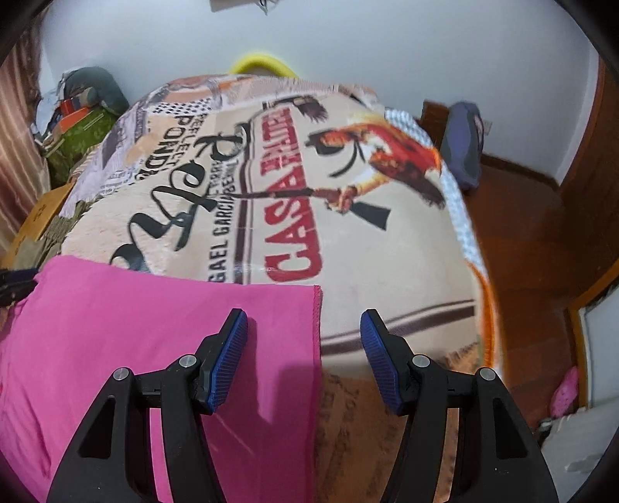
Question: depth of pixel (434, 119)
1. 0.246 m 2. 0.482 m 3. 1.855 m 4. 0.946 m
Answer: 2.

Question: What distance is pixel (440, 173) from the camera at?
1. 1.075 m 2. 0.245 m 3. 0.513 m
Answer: 2.

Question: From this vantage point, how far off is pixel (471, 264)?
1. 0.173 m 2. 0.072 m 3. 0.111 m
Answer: 1.

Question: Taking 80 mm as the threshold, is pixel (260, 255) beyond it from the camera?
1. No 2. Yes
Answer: 2.

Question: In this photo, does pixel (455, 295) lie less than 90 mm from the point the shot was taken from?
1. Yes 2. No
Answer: 2.

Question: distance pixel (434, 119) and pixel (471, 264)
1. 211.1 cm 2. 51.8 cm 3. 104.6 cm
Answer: 2.

